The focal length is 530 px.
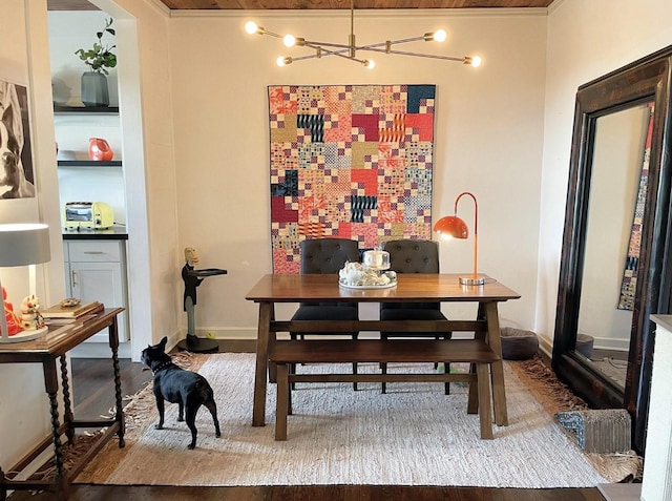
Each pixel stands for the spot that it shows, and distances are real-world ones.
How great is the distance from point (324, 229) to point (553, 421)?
2284 mm

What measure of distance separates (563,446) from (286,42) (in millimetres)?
2469

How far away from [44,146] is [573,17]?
3491 mm

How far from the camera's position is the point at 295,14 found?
167 inches

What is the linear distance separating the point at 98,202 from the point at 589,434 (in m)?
3.85

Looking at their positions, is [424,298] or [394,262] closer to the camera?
[424,298]

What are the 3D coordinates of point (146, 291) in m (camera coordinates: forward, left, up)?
(3.92, 1.40, -0.30)

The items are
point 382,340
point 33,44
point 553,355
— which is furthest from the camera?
point 553,355

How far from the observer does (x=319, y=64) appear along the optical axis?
14.1 ft

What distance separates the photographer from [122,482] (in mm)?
2391

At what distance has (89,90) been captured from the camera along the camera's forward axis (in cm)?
400

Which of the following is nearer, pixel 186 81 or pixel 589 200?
pixel 589 200

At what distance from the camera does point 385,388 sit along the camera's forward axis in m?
3.45

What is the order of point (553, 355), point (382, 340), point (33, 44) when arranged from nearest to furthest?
point (33, 44) < point (382, 340) < point (553, 355)

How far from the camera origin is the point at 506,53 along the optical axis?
4.25m

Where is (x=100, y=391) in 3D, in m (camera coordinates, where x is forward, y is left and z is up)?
(3.42, 1.52, -0.91)

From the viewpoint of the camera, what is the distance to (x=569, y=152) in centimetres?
377

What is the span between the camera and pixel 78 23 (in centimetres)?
423

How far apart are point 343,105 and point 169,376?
260 cm

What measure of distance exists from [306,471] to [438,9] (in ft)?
11.6

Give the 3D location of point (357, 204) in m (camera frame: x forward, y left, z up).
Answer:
(4.41, -0.18, 0.38)

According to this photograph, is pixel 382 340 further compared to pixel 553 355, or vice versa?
pixel 553 355

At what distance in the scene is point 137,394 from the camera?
3346mm
